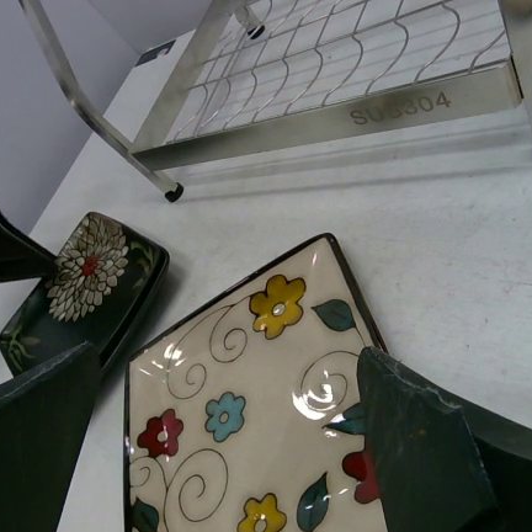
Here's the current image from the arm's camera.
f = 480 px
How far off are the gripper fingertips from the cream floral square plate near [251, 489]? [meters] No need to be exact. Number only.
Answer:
0.18
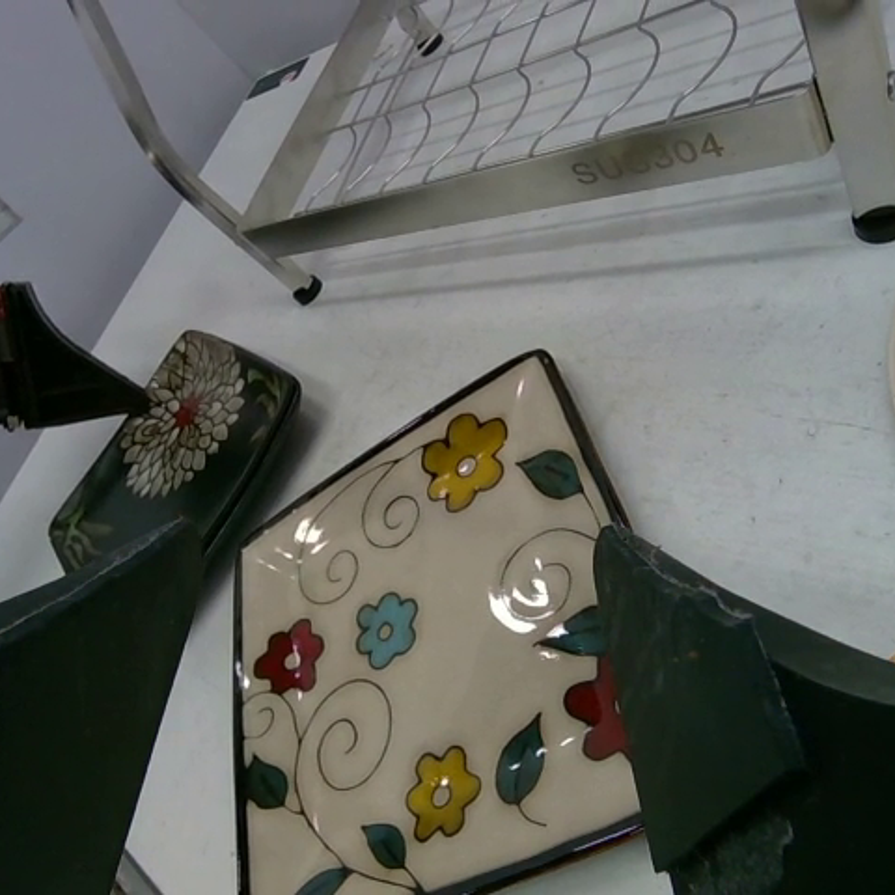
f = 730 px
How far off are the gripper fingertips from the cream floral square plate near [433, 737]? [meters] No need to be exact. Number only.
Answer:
0.17
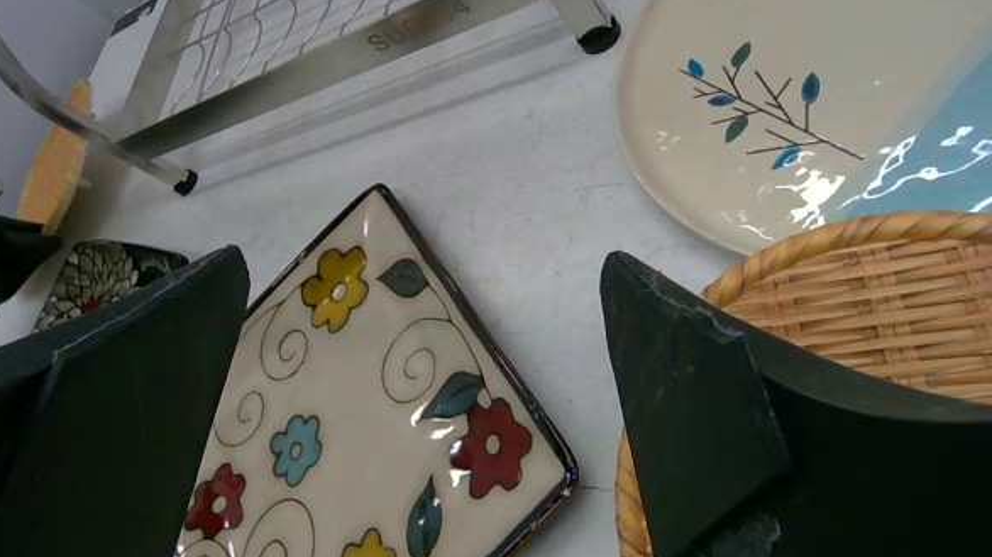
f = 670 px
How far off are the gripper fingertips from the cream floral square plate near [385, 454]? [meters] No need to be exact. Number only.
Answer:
0.19
